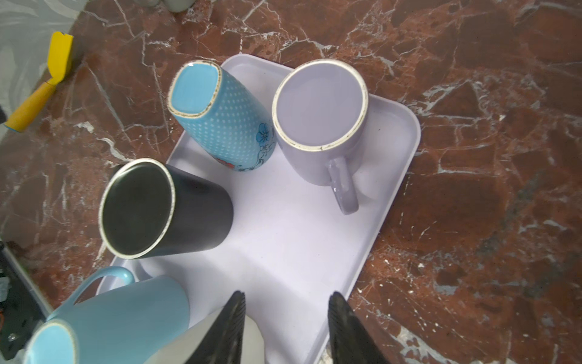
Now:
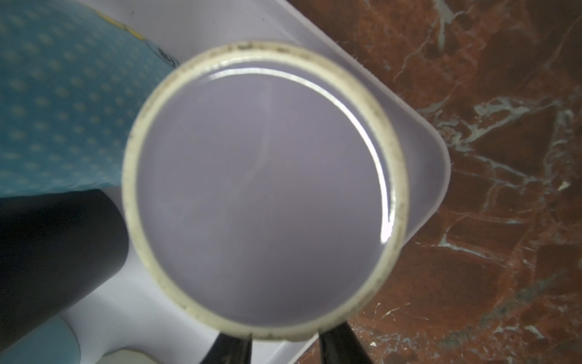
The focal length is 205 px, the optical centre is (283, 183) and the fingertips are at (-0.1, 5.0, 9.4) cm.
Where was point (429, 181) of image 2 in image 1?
[411, 132]
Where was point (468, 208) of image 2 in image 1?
[446, 144]
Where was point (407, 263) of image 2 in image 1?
[421, 190]
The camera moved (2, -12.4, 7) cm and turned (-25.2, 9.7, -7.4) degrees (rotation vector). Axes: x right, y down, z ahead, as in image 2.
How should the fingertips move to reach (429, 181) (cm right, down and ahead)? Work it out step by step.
Same point in image 1: (411, 132)
Lens distortion: small
Corrected for the turn = (411, 132) rotated by (25.2, -9.7, 7.4) degrees = (399, 47)
Disparity in y = 47 - 181 = -134 px
Pixels from centre = 47 - 183 = -136 px
Depth = (focal length × move down - pixels from centre × move ahead) / disparity = (205 × (-12.4) - (-136) × 7) / (-134) = (-2542 - (-952)) / (-134) = -1590 / (-134) = 11.9 cm
Right of the camera = (x - centre x) × depth / focal length = (429 - 283) × 11.9 / 205 = 8.5 cm
Down from the camera = (y - centre y) × depth / focal length = (181 - 183) × 11.9 / 205 = -0.1 cm
From the fingertips = (right, down, depth) - fingertips = (8.5, -0.1, 11.9) - (-0.1, 5.0, 9.4) = (8.6, -5.1, 2.5) cm
Between the fingers? no
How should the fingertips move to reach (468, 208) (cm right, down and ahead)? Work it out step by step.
Same point in image 1: (446, 144)
Lens distortion: small
Corrected for the turn = (446, 144) rotated by (25.2, -9.7, 7.4) degrees = (426, 69)
Disparity in y = 69 - 208 = -139 px
Pixels from centre = 69 - 183 = -114 px
Depth = (focal length × move down - pixels from centre × move ahead) / disparity = (205 × (-12.4) - (-114) × 7) / (-139) = (-2542 - (-798)) / (-139) = -1744 / (-139) = 12.5 cm
Right of the camera = (x - centre x) × depth / focal length = (468 - 283) × 12.5 / 205 = 11.3 cm
Down from the camera = (y - centre y) × depth / focal length = (208 - 183) × 12.5 / 205 = 1.5 cm
From the fingertips = (right, down, depth) - fingertips = (11.3, 1.5, 12.5) - (-0.1, 5.0, 9.4) = (11.4, -3.5, 3.1) cm
Between the fingers? no
